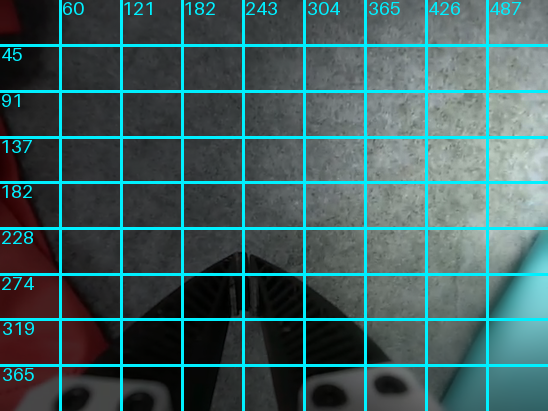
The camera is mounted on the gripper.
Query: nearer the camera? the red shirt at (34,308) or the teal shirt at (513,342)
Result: red shirt
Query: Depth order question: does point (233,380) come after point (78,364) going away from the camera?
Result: Yes.
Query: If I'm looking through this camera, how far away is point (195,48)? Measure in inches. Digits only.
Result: 5.6
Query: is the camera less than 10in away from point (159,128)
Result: Yes.
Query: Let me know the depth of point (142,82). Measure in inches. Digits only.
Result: 5.5
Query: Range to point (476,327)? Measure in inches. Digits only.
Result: 6.0
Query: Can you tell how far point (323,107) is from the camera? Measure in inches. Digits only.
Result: 5.8
